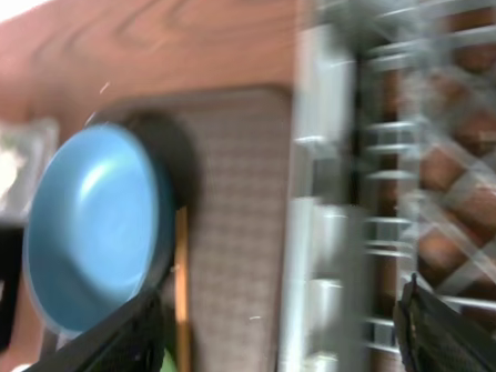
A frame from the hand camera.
EE-frame delta to the dishwasher rack at 477,120 ... 0.13 m to the right / 0.01 m up / 0.16 m forward.
